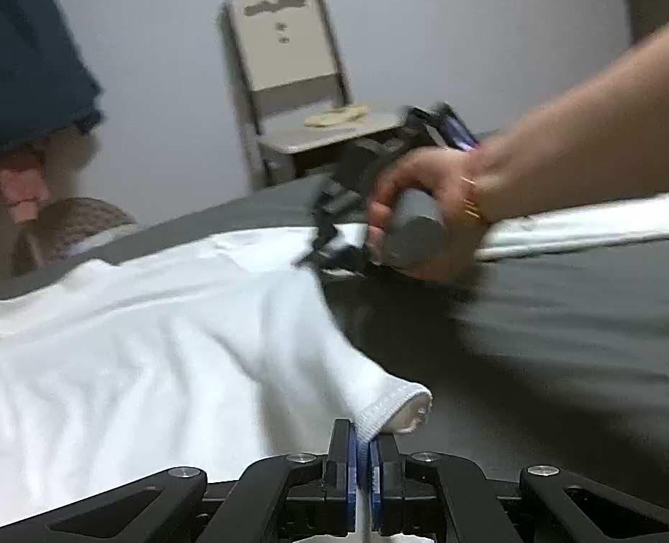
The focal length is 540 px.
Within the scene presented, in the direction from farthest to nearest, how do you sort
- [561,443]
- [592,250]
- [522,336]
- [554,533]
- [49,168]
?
[49,168], [592,250], [522,336], [561,443], [554,533]

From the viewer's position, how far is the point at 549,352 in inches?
13.83

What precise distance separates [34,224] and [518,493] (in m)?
1.91

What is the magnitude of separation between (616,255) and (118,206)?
1.78m

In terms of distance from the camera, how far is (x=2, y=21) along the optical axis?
3.921 ft

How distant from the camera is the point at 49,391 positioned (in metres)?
0.42

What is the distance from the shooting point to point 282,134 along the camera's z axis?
71.47 inches

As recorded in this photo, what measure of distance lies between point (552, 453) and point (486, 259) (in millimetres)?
262

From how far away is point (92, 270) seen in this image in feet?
2.01

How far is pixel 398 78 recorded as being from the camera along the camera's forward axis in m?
2.10

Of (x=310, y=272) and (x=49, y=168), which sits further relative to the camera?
(x=49, y=168)

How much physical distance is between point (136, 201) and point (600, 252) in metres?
1.75

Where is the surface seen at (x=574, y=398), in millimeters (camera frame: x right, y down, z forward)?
(148, 78, 301)

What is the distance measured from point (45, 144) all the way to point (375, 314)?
5.093ft

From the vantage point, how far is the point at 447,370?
1.170ft

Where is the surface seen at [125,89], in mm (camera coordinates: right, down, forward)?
(-748, -657, 1737)

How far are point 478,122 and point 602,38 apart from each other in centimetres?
100.1

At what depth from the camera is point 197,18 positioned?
1751 millimetres

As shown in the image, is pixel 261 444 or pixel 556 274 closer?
pixel 261 444

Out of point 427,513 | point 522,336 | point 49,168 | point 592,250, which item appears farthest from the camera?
point 49,168

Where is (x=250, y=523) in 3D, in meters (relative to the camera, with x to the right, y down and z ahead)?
(-0.014, 0.040, 0.077)

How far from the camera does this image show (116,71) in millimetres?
1701

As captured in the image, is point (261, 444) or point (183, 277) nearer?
point (261, 444)
